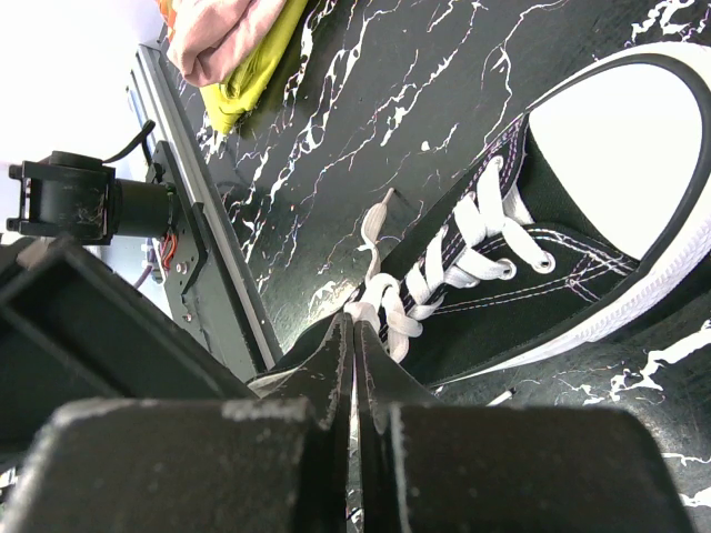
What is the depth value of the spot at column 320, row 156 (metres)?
0.320 metres.

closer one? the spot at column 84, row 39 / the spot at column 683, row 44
The spot at column 683, row 44.

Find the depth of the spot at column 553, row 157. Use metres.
0.154 metres.

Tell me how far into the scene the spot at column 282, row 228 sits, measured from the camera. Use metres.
0.354 metres.

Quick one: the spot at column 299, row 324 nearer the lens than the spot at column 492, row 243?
No.

